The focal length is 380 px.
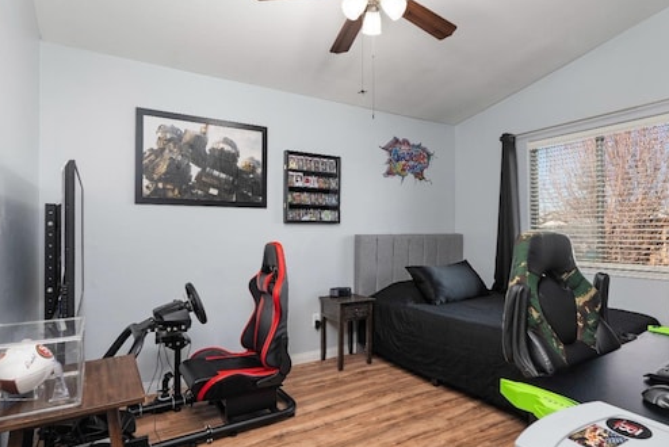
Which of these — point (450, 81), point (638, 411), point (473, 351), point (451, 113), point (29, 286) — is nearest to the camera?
point (638, 411)

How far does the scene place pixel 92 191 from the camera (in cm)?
273

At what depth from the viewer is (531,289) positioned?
143 cm

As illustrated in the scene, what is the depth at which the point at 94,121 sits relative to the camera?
2.74 meters

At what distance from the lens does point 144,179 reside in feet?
9.44

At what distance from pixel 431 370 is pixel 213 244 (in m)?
2.03

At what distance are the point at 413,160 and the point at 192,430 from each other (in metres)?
3.23

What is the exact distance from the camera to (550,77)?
363cm

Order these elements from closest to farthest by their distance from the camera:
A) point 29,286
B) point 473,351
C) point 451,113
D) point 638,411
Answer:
point 638,411 → point 29,286 → point 473,351 → point 451,113

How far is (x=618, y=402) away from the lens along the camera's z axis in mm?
954

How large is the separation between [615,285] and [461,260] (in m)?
1.53

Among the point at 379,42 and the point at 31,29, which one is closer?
the point at 31,29

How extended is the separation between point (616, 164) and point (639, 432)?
3.20 m

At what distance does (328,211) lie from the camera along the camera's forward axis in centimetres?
366

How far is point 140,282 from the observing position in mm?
2851

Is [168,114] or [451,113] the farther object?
[451,113]

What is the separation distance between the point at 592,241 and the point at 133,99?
13.1 ft

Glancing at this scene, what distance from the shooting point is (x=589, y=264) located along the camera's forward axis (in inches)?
135

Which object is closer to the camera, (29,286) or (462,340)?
(29,286)

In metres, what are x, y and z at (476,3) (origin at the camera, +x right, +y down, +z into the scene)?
(0.95, -1.48, 2.58)

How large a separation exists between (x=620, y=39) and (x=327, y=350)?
370 cm

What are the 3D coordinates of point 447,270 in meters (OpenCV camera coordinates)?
(1.10, 0.45, 3.66)

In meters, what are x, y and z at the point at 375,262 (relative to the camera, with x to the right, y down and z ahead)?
(0.42, 0.39, 3.83)
